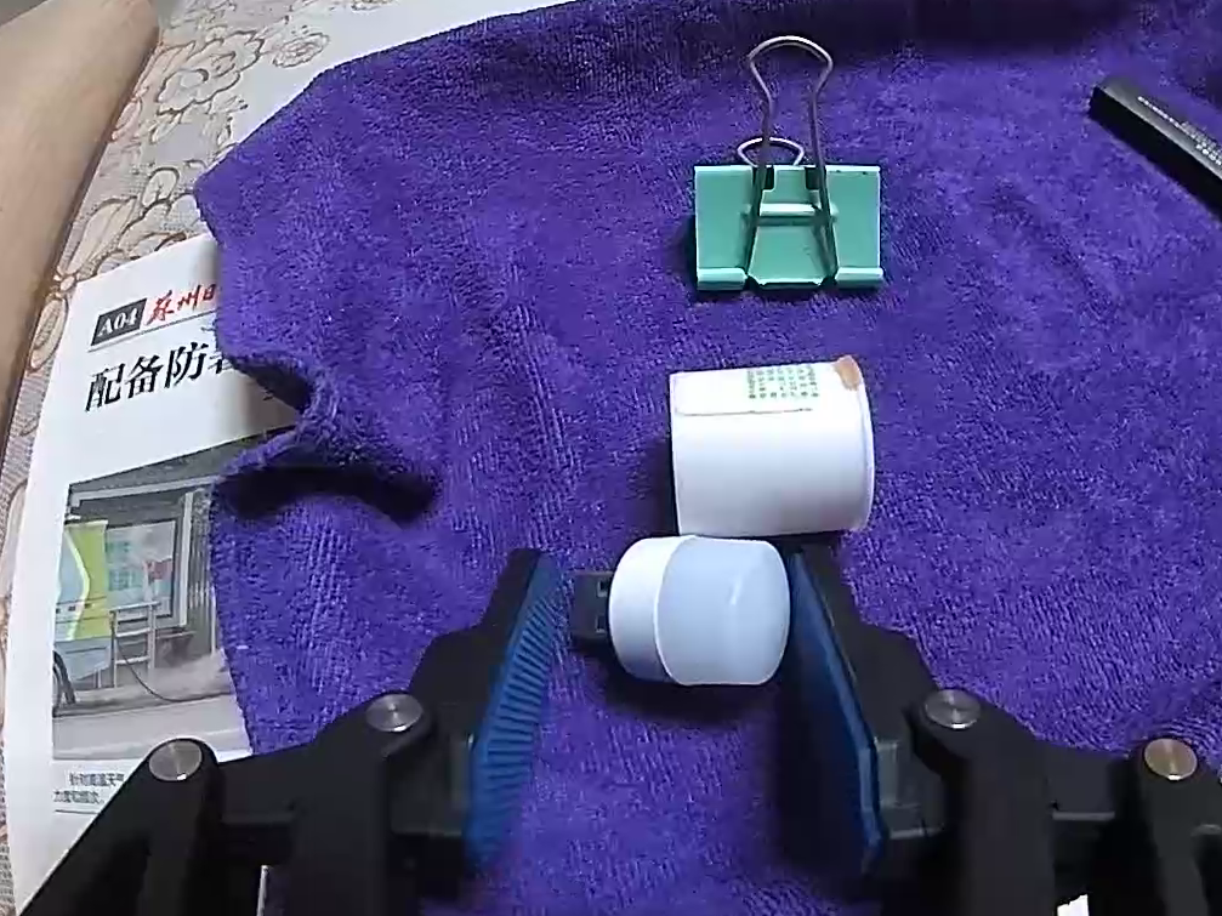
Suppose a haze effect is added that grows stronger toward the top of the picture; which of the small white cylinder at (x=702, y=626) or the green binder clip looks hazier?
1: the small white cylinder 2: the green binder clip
2
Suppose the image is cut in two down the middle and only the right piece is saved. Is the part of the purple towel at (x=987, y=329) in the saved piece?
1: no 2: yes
2
